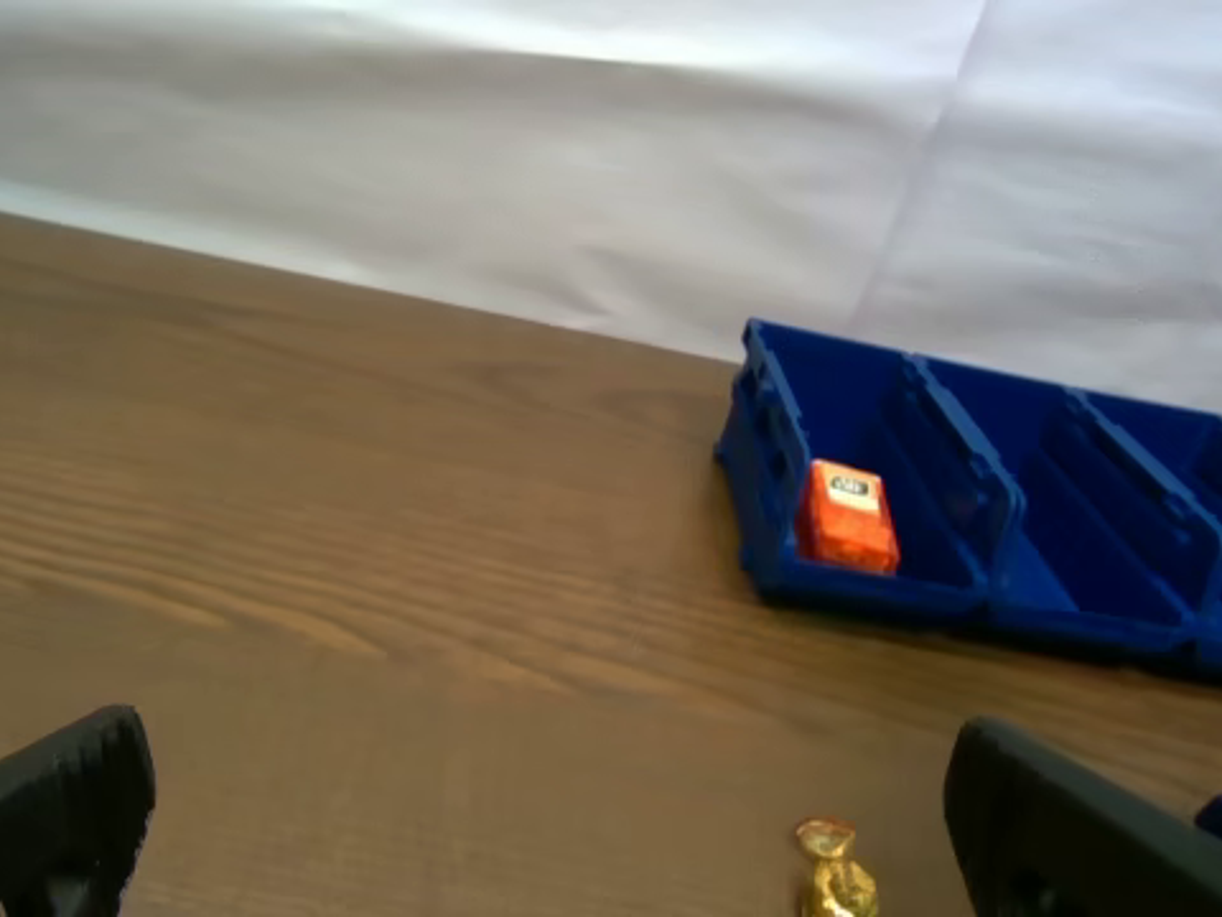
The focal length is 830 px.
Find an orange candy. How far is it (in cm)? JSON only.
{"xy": [846, 531], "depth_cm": 37.6}
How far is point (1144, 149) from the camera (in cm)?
51.6
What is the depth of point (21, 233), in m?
0.58
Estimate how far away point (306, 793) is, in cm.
26.7
